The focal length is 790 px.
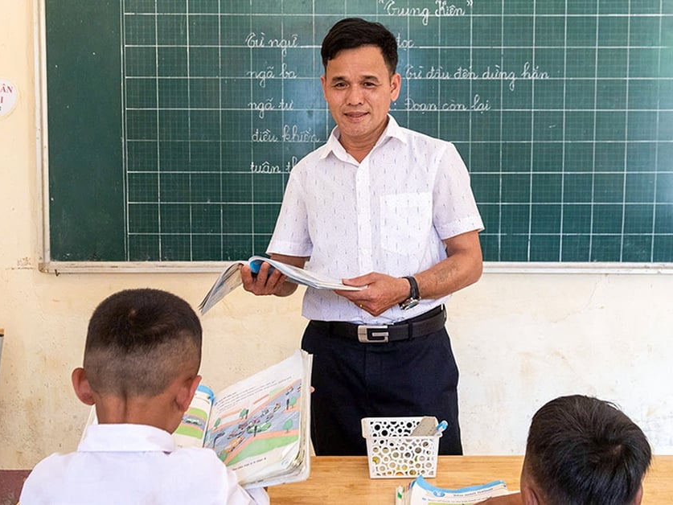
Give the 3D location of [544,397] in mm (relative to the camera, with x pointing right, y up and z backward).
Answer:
(818, -570, -3059)

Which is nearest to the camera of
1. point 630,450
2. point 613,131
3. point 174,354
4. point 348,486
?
point 630,450

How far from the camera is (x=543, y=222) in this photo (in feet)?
9.72

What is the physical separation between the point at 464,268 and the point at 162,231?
1.41 m

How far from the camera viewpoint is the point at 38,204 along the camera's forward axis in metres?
3.01

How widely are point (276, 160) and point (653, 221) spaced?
1448mm

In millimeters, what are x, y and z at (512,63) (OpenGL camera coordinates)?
(659, 706, -2918)

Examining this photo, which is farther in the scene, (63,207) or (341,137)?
(63,207)

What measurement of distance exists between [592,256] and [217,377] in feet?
5.02

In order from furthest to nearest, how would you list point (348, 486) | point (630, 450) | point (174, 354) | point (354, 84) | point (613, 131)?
1. point (613, 131)
2. point (354, 84)
3. point (348, 486)
4. point (174, 354)
5. point (630, 450)

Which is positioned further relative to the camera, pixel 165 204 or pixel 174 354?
pixel 165 204

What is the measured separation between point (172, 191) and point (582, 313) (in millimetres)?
1641

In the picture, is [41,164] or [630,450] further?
[41,164]

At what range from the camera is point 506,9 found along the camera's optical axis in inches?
114

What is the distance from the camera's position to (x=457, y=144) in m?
2.95

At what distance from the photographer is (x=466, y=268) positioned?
2026 mm

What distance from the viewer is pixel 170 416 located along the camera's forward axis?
4.12 feet

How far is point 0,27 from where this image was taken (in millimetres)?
2988

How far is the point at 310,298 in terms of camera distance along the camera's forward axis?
2.13 m

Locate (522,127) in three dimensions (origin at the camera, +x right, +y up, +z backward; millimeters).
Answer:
(700, 471, -2936)

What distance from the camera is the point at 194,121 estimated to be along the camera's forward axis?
2976 millimetres

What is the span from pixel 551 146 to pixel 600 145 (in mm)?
180

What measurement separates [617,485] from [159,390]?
0.69 m
